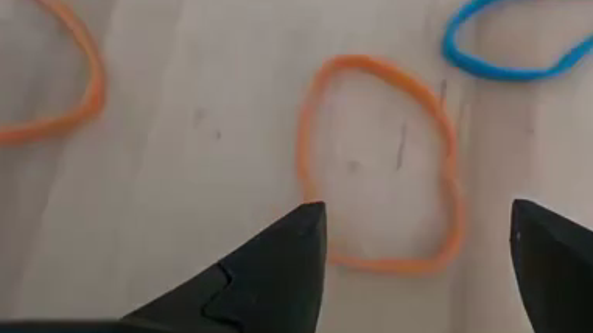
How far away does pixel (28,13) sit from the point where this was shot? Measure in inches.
6.1 inches
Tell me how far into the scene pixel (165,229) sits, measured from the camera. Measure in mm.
144 millimeters
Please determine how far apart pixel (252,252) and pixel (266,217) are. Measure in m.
0.062 meters
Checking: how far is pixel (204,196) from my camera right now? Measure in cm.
14.6 centimeters
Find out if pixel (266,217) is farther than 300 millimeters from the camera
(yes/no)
no
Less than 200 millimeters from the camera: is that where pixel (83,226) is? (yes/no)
yes
